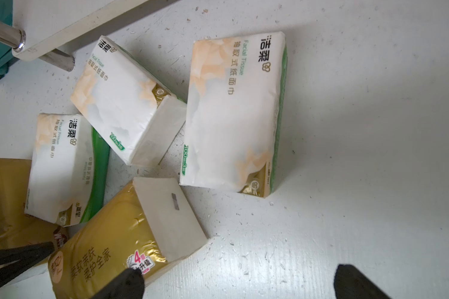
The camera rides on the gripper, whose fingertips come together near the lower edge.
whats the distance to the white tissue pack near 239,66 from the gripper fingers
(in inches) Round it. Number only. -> 6
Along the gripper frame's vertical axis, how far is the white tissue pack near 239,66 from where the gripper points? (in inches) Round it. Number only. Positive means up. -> 3
